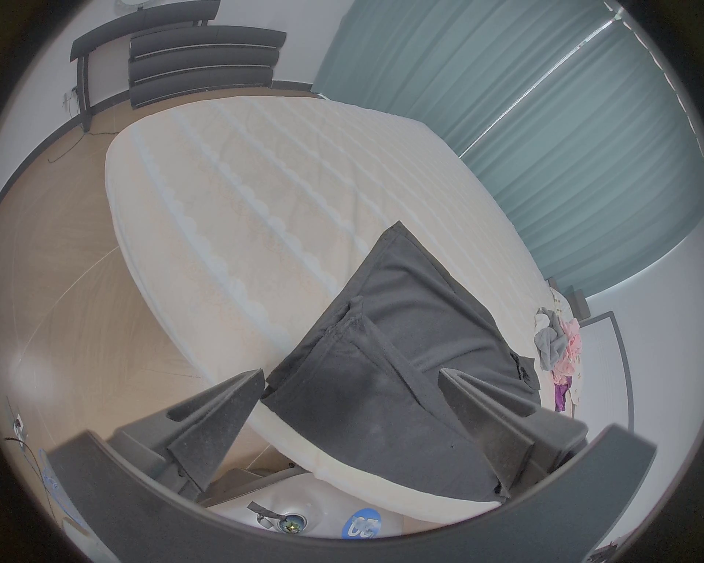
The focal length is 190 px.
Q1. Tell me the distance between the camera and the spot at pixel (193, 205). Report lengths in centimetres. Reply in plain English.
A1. Looking through the camera, the spot at pixel (193, 205) is about 15.9cm away.

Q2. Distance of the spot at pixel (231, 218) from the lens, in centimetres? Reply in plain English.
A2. The picture puts the spot at pixel (231, 218) at a depth of 17.5cm.

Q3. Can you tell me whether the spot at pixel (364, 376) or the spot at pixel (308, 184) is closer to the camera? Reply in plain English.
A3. Comparing how far the spot at pixel (364, 376) and the spot at pixel (308, 184) are from the camera, the nearer is the spot at pixel (364, 376).

